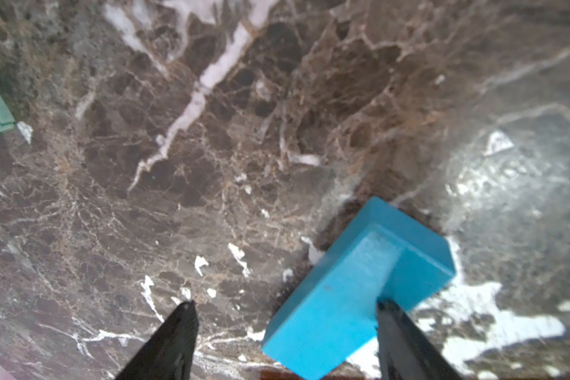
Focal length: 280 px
- measured fingertip distance to the slanted teal block seen at [355, 293]: 0.025 m
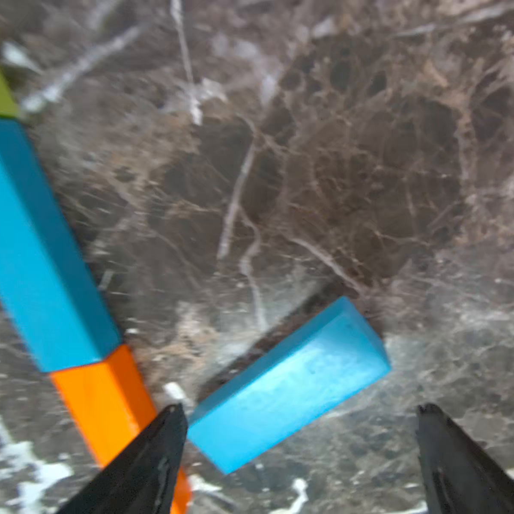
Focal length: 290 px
- measured fingertip distance to the loose teal block seen at [287, 383]: 0.017 m
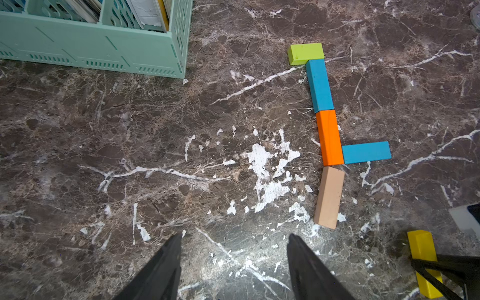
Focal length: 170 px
- measured fingertip distance to the orange neck block seen at [329, 138]: 0.259 m
